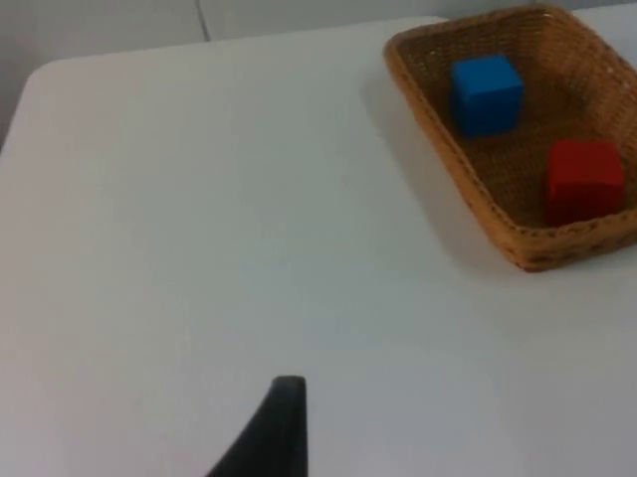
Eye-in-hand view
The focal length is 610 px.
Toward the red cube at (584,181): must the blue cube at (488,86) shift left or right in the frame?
right
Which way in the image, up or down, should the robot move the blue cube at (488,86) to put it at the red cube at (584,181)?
down
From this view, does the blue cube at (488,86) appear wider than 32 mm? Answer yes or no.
Yes
